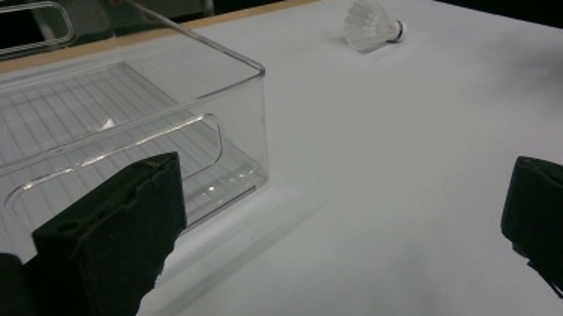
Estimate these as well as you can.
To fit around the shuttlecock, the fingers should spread 6.3 cm.
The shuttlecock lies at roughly 39.6 cm from the camera.
